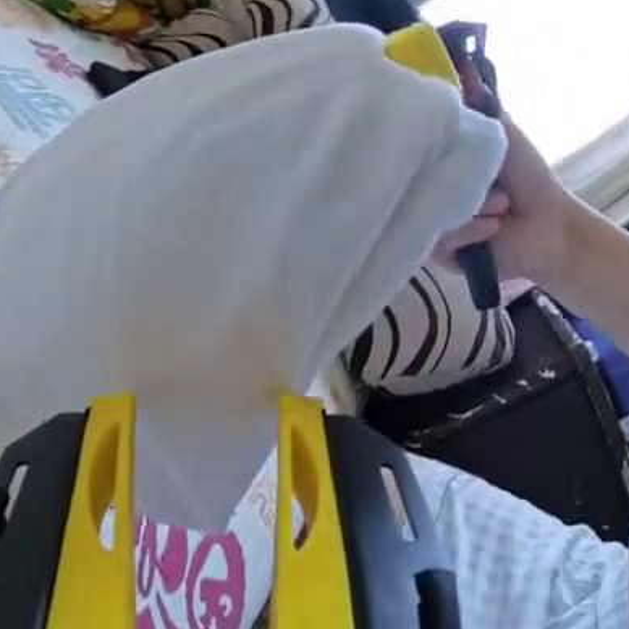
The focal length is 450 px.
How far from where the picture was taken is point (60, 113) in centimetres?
60.9

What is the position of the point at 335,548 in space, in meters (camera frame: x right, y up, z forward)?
(0.005, -0.041, 0.075)

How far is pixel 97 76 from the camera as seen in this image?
2.512 ft

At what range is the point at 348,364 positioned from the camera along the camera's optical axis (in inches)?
35.13

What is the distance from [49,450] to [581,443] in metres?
0.95

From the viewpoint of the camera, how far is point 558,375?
800mm

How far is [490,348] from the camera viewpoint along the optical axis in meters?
0.86

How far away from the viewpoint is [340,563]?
72 millimetres

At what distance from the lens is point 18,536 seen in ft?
0.20

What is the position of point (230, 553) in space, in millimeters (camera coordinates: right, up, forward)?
(-76, -235, 401)

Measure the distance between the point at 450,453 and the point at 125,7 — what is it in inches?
51.57

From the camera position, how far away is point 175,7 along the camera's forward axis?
1.14m

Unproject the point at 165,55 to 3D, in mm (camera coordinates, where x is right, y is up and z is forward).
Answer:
(-361, 715, 1094)

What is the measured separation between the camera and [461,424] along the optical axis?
0.86 meters
